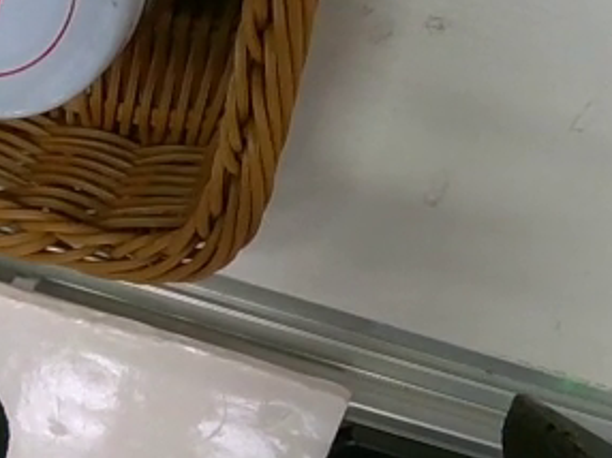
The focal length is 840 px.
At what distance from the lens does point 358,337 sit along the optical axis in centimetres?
30.5

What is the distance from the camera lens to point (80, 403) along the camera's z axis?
1.115ft

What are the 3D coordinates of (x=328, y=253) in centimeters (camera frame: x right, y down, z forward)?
(0.8, 0.9, 28.7)

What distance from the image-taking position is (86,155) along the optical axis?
0.832ft

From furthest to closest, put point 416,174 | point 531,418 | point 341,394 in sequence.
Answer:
point 341,394
point 416,174
point 531,418

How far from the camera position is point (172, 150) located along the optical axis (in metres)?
0.26

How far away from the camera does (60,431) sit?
0.35 metres

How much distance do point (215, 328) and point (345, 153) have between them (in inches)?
3.53

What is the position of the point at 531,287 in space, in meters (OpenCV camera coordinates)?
(0.076, 0.020, 0.282)

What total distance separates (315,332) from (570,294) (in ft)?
0.30

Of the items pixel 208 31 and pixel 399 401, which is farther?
pixel 399 401

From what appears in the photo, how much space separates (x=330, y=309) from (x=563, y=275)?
0.264 feet

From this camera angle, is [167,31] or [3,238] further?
[167,31]

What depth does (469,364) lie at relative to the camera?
30.3 cm

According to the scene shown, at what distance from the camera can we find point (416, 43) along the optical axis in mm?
246

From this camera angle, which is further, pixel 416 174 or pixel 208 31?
pixel 416 174

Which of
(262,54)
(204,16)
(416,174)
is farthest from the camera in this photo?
(416,174)

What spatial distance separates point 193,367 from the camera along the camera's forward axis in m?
0.32

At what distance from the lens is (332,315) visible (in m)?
0.30

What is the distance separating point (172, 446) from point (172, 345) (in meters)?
0.06

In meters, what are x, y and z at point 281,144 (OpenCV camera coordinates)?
(-0.006, -0.020, 0.203)

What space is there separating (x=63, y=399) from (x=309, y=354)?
0.11 m
